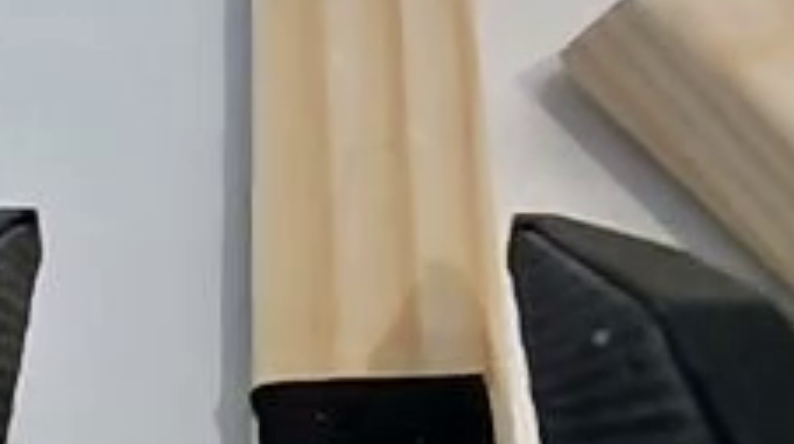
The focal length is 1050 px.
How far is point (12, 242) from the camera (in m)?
0.09
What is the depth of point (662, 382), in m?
0.07
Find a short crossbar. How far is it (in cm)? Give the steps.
Location: (365, 99)
Endpoints: (251, 85), (478, 79)
Size in the image = sqrt((478 - 251)^2 + (85 - 79)^2) = 227 px
Physical size: about 2.8 cm
Depth = focal length * physical size / size in the image = 1050 * 2.8 / 227 = 13.0 cm
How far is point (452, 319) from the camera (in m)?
0.12
